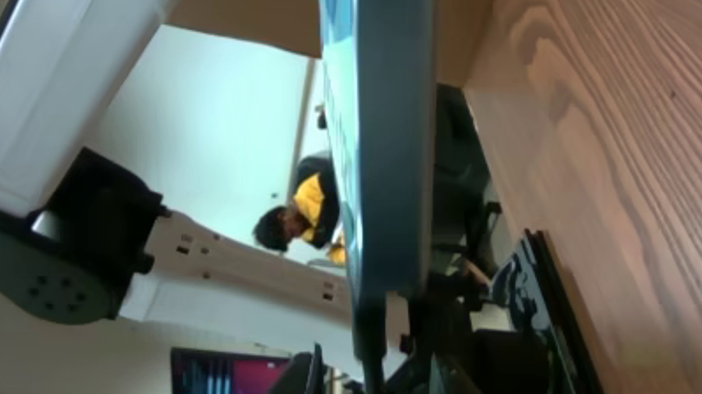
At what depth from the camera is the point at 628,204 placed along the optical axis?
1.400ft

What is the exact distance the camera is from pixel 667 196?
0.384 metres

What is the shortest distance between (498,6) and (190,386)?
1286 mm

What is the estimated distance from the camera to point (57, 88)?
0.903 feet

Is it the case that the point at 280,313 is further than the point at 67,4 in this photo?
Yes

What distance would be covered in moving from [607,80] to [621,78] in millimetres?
22

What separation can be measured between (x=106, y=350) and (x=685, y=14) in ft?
11.160

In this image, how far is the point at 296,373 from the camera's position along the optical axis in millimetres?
83

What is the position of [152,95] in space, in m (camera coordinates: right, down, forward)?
(-0.936, -0.481, 2.713)

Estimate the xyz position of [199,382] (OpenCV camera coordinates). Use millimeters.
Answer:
(-404, 497, 1572)

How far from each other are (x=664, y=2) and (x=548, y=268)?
0.813 feet

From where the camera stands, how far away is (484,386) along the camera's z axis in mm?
449

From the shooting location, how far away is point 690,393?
0.343 m

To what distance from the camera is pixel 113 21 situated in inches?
10.01

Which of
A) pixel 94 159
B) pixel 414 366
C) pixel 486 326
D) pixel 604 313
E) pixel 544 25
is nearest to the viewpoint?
pixel 94 159

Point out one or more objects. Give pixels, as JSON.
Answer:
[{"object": "charger", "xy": [373, 364]}]

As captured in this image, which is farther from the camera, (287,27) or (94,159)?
(287,27)

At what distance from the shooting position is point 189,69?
264.0 cm
